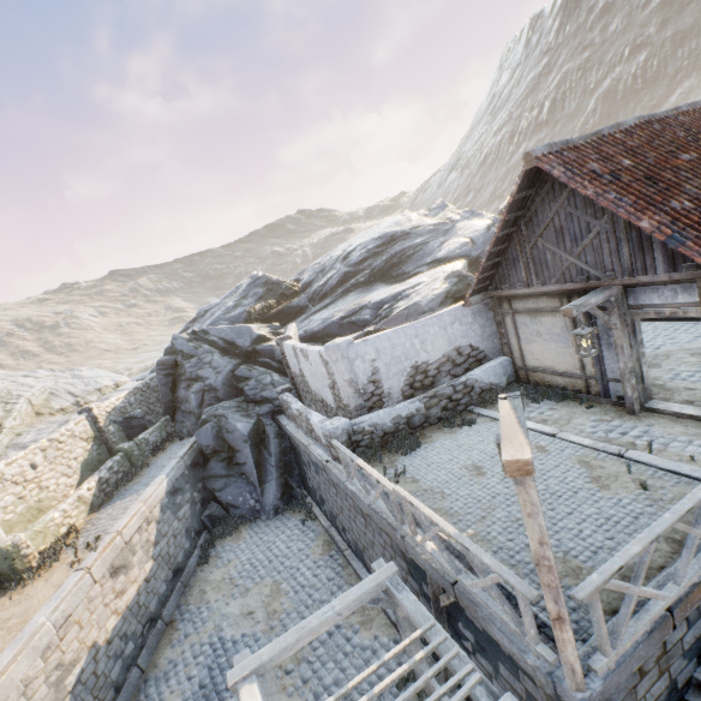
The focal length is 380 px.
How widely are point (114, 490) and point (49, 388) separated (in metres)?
12.1

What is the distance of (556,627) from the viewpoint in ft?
13.3

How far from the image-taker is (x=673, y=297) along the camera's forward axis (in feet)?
24.6

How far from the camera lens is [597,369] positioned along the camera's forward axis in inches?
370

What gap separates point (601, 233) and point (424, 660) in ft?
29.7

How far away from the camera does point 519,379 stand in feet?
38.7

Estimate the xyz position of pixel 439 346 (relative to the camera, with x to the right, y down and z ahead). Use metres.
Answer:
(2.66, -0.11, 11.64)

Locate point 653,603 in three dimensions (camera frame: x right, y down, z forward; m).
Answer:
(3.66, 3.06, 4.69)

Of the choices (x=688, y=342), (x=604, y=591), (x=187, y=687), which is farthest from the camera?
(x=688, y=342)

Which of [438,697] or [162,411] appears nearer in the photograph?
[438,697]

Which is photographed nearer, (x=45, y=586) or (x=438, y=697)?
(x=438, y=697)

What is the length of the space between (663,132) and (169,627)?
1832 cm

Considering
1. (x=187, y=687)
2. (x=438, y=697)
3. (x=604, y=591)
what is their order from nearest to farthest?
(x=438, y=697), (x=604, y=591), (x=187, y=687)

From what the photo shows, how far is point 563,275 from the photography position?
8.98m

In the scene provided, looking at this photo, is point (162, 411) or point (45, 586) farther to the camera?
point (162, 411)

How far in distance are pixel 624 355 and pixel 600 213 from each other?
9.92ft

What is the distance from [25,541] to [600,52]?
114022 mm

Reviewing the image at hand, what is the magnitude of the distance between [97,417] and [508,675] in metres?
16.8

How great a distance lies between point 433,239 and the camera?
81.1ft

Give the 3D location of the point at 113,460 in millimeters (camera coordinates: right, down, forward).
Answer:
(-9667, 4480, 15170)

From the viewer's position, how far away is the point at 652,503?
633 centimetres

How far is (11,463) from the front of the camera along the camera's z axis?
1194 centimetres

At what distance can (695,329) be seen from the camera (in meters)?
11.8
